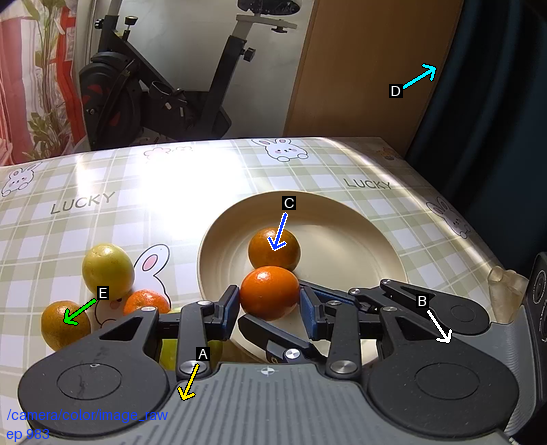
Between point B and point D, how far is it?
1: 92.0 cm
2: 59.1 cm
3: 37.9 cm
2
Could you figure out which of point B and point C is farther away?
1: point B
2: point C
2
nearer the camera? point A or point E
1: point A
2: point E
1
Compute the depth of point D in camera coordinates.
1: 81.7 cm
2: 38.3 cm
2
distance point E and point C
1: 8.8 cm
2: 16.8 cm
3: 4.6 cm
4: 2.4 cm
2
